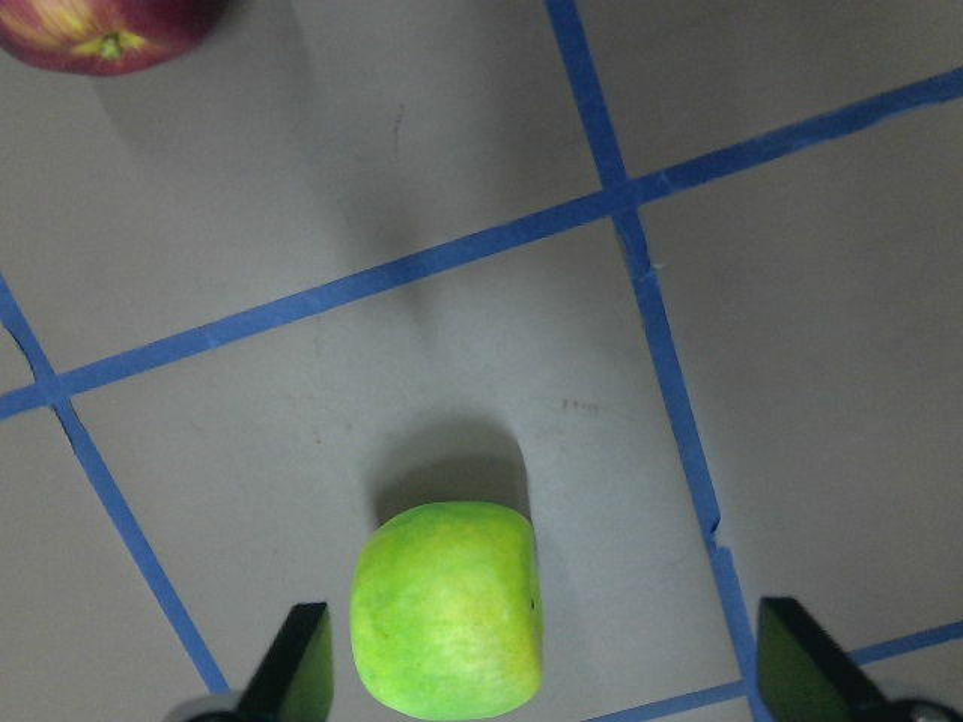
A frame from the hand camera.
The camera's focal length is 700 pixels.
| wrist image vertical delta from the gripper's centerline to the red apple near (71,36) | up: 143mm |
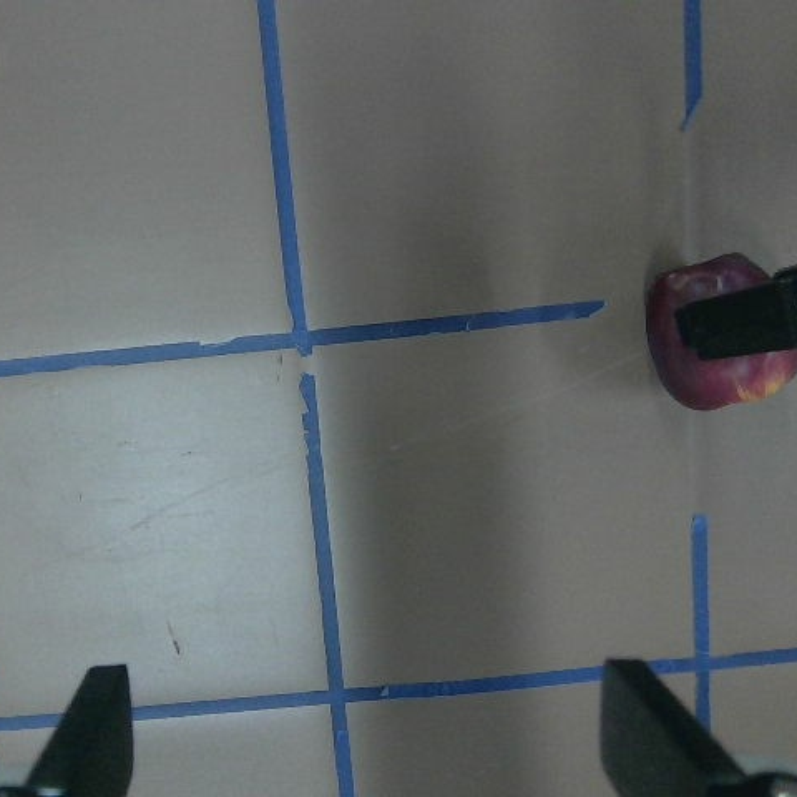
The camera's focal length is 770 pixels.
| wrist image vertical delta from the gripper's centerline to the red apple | up: 38mm |
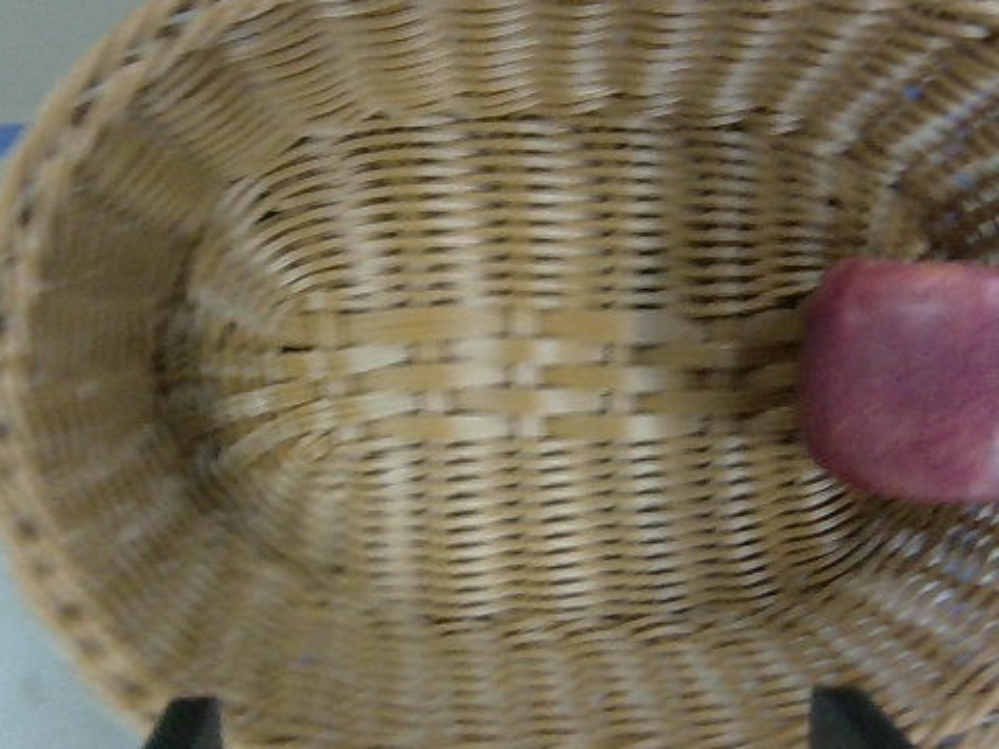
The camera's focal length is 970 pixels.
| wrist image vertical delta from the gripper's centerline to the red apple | up: 40mm |
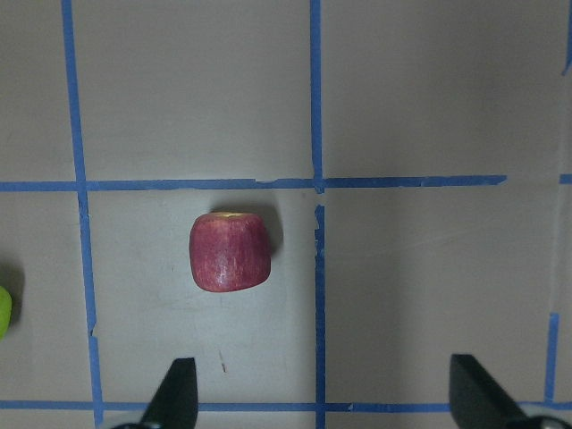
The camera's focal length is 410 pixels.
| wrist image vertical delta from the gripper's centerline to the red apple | up: 10mm |
